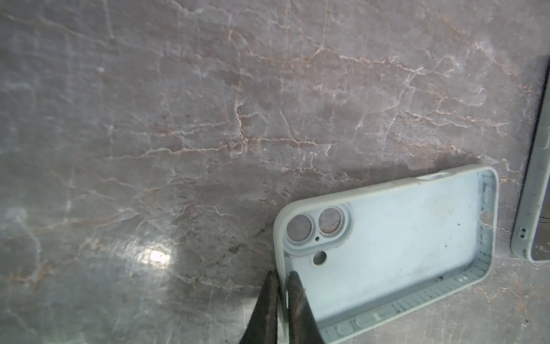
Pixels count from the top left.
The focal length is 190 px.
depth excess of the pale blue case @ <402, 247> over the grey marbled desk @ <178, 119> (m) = 0.039
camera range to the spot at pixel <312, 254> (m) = 0.102
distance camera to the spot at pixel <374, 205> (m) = 0.109
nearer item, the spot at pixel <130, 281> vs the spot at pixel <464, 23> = spot at pixel <130, 281>
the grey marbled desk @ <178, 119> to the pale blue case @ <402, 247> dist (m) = 0.139
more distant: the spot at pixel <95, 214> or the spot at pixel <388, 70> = spot at pixel <388, 70>
